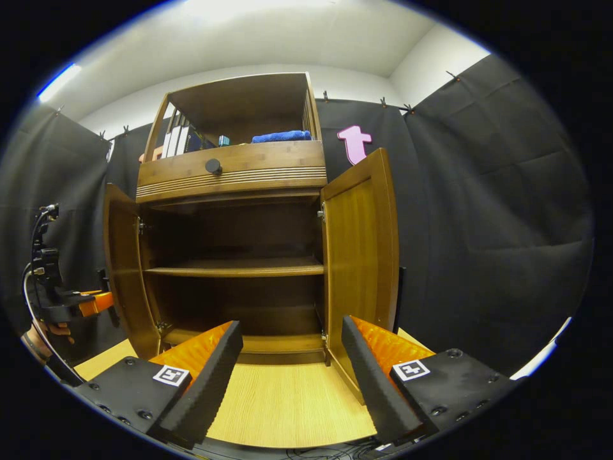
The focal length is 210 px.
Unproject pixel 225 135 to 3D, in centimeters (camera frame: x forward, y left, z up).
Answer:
(87.0, 39.4, 54.9)

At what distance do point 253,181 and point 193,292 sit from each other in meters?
0.673

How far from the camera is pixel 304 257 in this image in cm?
75.4

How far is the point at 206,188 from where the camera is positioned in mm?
469

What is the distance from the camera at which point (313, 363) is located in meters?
0.535

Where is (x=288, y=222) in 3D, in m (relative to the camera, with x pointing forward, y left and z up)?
(0.868, 0.077, 0.039)

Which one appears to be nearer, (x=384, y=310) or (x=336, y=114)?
(x=384, y=310)

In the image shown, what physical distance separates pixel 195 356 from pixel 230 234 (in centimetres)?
79.9

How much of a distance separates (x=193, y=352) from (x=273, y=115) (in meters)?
1.061

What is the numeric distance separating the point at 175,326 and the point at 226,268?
15.56 inches

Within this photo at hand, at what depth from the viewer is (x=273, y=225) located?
2.818 ft

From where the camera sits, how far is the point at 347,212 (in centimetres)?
38.1

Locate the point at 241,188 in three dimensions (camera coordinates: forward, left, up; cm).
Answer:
(48.0, 16.1, 11.8)

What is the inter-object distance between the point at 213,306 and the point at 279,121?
110.2cm

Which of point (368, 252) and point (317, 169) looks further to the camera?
point (317, 169)

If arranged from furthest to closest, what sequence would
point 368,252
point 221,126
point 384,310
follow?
point 221,126 → point 368,252 → point 384,310

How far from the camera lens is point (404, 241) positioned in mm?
992

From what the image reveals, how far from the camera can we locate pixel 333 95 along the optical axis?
1073 mm

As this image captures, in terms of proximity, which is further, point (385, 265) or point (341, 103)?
point (341, 103)

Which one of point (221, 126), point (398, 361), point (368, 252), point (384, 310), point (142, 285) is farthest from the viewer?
point (221, 126)

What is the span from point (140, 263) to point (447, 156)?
1477 millimetres

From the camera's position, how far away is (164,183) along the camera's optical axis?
0.450 meters

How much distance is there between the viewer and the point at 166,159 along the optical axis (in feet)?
1.495
